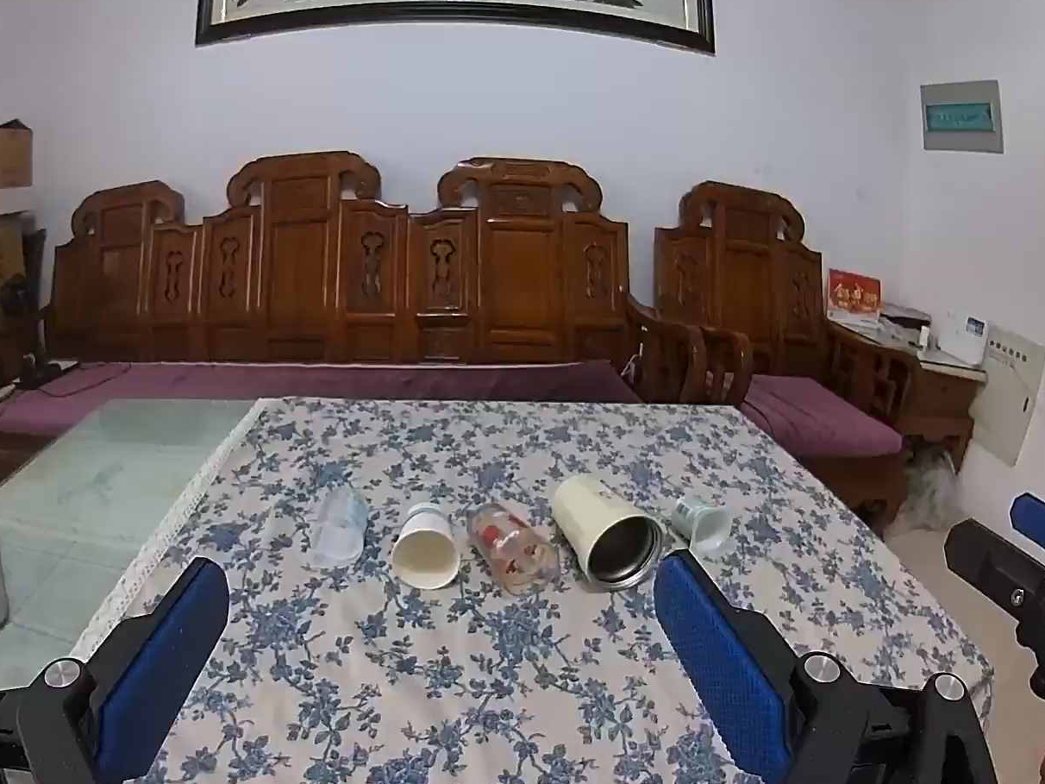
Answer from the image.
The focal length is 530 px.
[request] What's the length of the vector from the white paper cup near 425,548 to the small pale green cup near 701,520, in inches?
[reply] Estimated: 13 inches.
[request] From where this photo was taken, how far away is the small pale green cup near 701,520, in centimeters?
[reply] It's roughly 56 centimeters from the lens.
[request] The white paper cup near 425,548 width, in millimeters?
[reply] Approximately 69 millimeters.
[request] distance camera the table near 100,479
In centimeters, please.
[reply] Its depth is about 70 centimeters.
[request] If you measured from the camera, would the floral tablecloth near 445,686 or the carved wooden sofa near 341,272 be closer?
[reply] It looks like the floral tablecloth is nearer.
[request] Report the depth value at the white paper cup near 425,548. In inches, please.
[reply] 21 inches from the camera.
